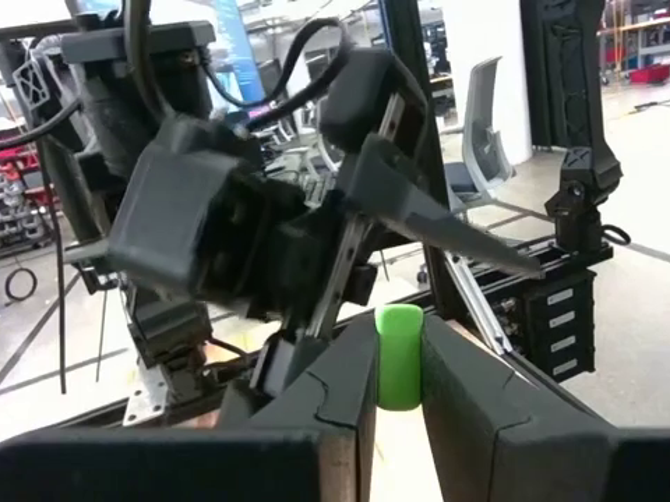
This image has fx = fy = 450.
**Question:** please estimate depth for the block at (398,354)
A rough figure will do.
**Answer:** approx. 96 mm

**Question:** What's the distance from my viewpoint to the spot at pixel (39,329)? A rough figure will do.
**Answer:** approx. 3277 mm

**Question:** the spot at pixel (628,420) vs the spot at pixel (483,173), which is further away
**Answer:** the spot at pixel (483,173)

